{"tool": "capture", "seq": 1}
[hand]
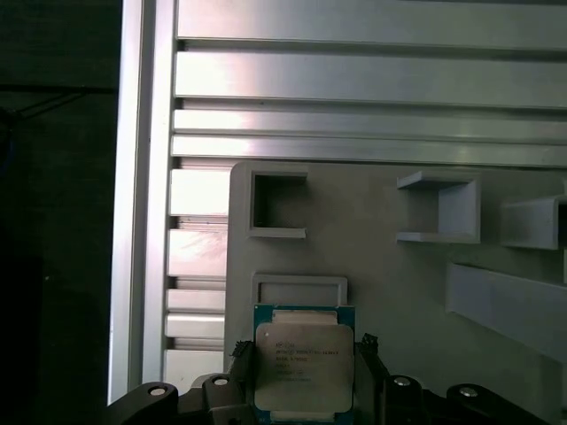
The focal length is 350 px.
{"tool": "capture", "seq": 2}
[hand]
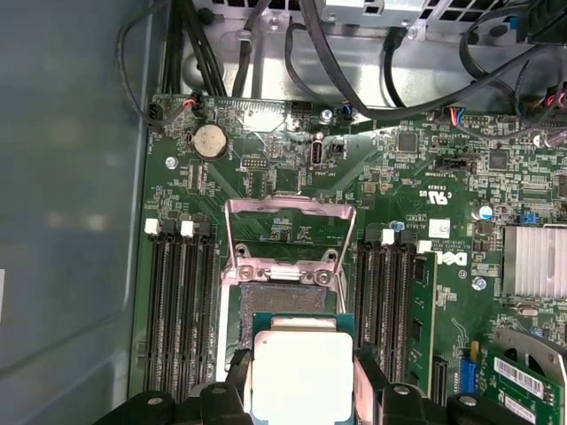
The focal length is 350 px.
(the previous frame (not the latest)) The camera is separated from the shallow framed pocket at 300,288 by 21.2 cm.
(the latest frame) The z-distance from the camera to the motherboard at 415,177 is 22.0 cm.
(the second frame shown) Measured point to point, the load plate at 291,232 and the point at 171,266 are 7.6 cm apart.
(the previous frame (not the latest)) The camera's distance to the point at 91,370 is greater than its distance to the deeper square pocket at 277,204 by 83.3 cm.
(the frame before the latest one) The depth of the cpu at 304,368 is 15.2 cm.
